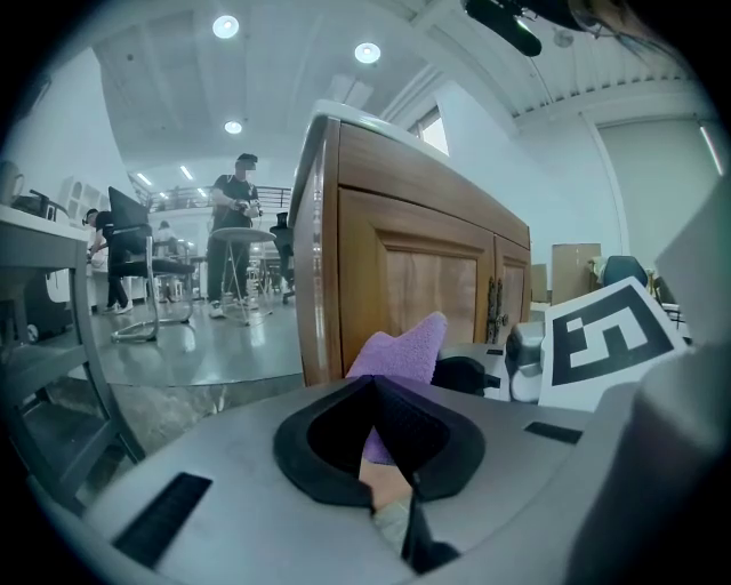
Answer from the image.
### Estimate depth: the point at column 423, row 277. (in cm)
19.2

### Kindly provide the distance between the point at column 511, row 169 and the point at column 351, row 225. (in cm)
299.1

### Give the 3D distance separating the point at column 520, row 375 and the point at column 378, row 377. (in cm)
8.7

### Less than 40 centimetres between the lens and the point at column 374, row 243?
yes

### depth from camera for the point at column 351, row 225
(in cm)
14.0

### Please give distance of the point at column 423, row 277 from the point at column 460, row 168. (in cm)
18.9

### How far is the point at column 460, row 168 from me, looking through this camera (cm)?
21.2

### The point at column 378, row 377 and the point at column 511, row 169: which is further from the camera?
point at column 511, row 169

